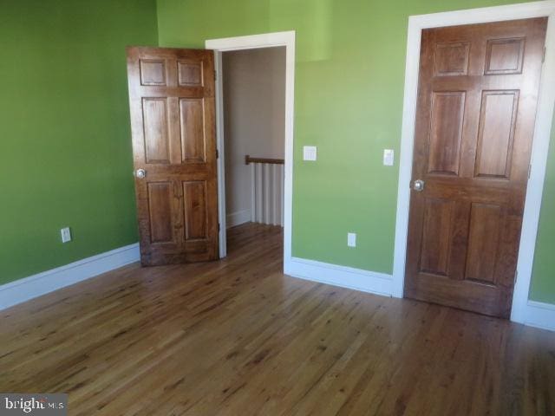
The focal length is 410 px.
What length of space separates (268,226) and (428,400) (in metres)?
3.70

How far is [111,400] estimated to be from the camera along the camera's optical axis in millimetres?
2088

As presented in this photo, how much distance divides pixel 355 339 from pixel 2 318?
2.52 meters

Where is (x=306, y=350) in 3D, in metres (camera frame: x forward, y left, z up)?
(2.57, -0.18, -0.90)

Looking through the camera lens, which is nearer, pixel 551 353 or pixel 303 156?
pixel 551 353

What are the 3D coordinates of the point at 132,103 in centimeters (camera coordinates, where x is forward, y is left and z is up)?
(369, 132, 95)

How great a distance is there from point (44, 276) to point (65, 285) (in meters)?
0.21

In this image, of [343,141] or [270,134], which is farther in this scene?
[270,134]

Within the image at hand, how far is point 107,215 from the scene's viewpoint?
3.86 m

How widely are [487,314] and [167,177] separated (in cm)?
295

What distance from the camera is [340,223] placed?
3504mm

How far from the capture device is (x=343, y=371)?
7.73ft

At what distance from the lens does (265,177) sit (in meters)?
5.70

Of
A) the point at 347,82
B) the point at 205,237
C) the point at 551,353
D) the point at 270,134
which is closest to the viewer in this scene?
the point at 551,353

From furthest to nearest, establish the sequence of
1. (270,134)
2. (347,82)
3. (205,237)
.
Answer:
1. (270,134)
2. (205,237)
3. (347,82)

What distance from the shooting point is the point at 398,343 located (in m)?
2.65

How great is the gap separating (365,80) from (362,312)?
70.6 inches

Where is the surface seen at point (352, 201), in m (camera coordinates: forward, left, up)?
(3.41, -0.63, 0.05)

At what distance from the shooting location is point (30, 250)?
3.24 m

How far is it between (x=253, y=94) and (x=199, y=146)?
2010 mm

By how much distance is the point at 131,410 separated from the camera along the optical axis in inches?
79.5

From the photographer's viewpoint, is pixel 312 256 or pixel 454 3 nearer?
pixel 454 3

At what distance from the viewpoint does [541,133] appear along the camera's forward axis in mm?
2656
